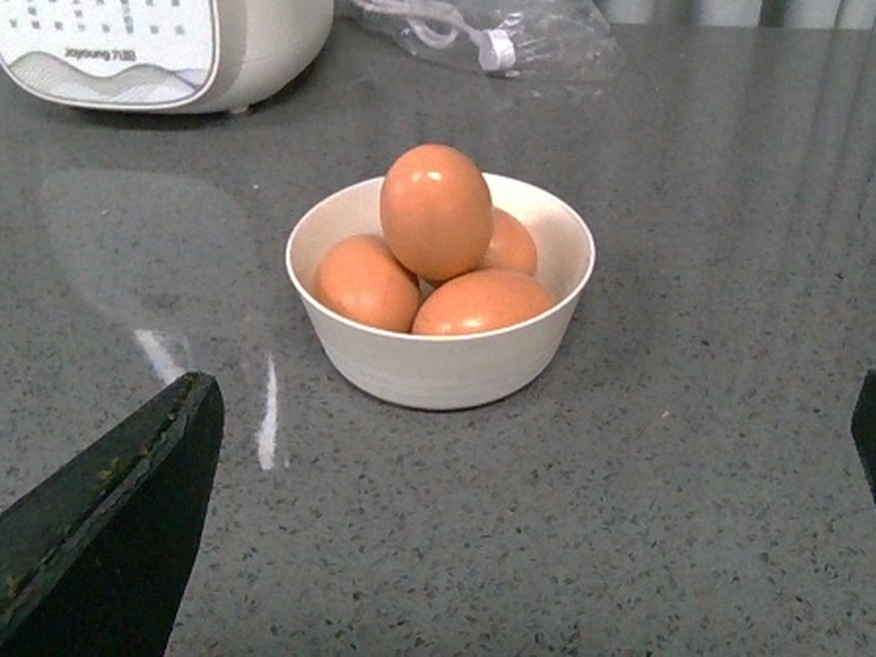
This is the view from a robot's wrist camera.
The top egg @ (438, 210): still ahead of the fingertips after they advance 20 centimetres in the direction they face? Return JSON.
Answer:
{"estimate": false}
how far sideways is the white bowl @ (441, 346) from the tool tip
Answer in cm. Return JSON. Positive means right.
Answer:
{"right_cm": -1.4}
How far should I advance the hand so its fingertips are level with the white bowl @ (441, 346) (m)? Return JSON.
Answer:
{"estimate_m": 0.127}
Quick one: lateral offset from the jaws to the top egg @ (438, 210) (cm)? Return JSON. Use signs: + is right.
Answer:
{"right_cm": -1.6}
